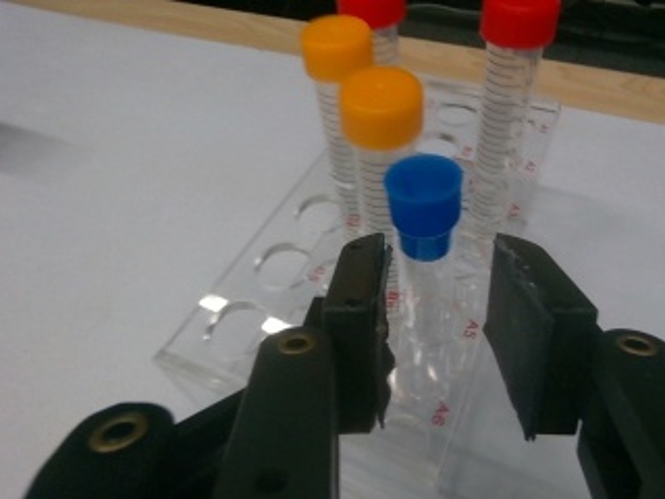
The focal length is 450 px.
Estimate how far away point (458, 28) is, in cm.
172.5
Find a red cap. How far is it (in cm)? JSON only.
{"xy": [518, 21], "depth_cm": 12.1}
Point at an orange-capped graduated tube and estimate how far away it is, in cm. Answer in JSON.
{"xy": [335, 36], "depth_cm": 12.5}
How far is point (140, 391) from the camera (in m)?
0.19
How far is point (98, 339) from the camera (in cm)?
20.5
